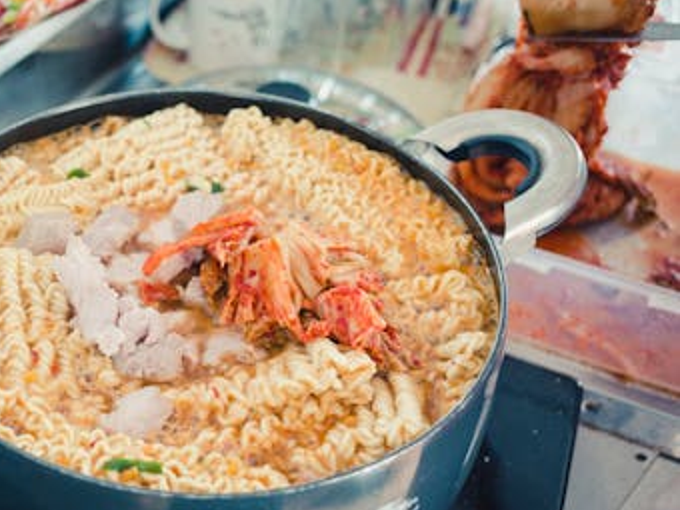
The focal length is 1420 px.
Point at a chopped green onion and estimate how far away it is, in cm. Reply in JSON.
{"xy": [133, 465], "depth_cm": 52.4}
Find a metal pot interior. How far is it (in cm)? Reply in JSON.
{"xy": [215, 109], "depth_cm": 69.5}
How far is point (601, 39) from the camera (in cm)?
71.9
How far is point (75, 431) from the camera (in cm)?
54.6
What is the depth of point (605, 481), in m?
0.74
